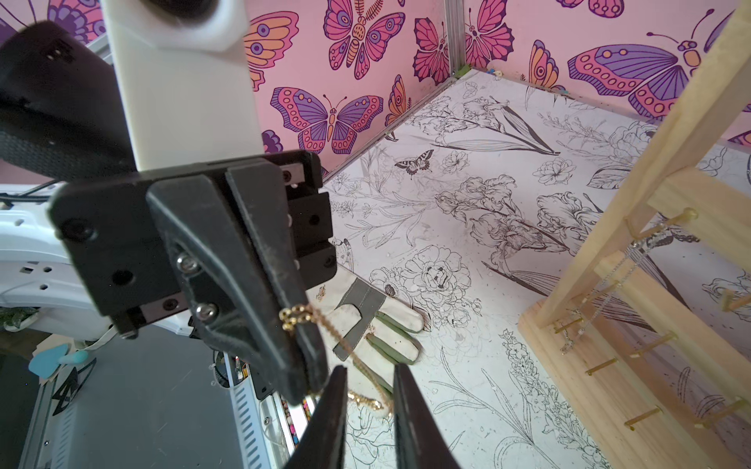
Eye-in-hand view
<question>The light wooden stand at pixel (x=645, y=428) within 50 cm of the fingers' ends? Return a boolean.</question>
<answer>true</answer>
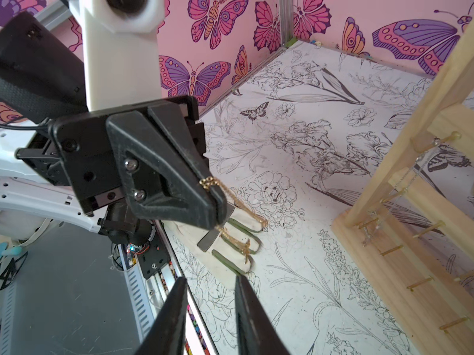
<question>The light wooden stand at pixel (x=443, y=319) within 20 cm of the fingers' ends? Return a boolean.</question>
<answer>false</answer>
